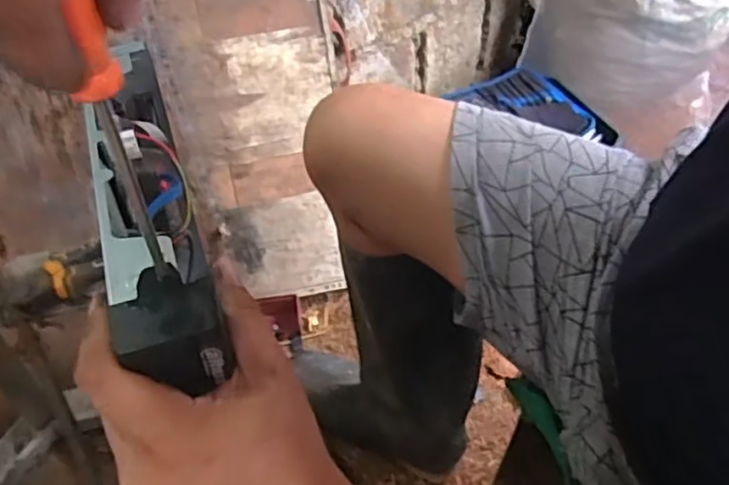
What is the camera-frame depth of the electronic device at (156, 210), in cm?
28.0
